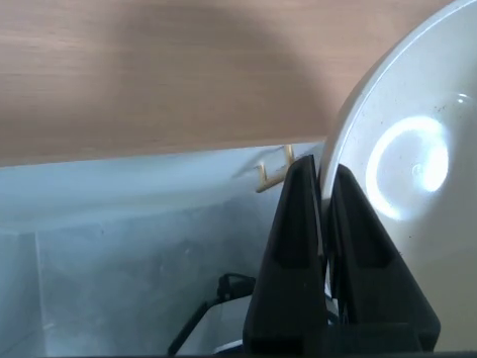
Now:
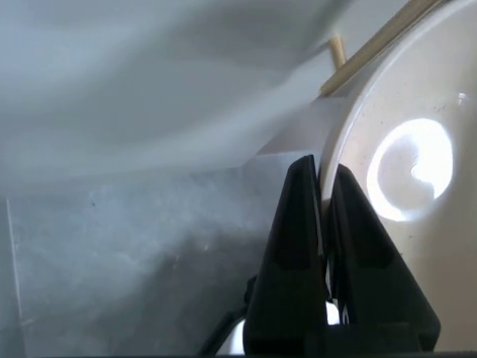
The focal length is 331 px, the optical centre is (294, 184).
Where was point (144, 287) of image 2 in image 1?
[141, 298]
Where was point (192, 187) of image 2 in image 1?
[182, 217]
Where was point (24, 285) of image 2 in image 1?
[47, 296]
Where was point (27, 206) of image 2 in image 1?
[50, 234]
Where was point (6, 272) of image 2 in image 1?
[34, 286]
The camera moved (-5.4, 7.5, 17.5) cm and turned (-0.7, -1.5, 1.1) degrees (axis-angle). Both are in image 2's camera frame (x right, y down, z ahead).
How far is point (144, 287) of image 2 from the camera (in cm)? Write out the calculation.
Match in image 1: (141, 298)
Lens distortion: small
Corrected for the turn = (141, 298) rotated by (0.7, 1.5, -1.1) degrees = (154, 295)
Shift in x = 154 − 144 = 10 px
Pixels from centre = 154 − 294 = -140 px
Depth = (focal length × move right − pixels from centre × move ahead) / shift = (331 × (-5.4) − (-140) × 17.5) / 10 = (-1787.4 − (-2450)) / 10 = 662.6 / 10 = 66.3 cm
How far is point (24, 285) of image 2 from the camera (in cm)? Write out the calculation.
Match in image 1: (47, 296)
Lens distortion: small
Corrected for the turn = (47, 296) rotated by (0.7, 1.5, -1.1) degrees = (63, 294)
Shift in x = 63 − 24 = 39 px
Pixels from centre = 63 − 294 = -231 px
Depth = (focal length × move right − pixels from centre × move ahead) / shift = (331 × (-5.4) − (-231) × 17.5) / 39 = (-1787.4 − (-4042.5)) / 39 = 2255.1 / 39 = 57.8 cm
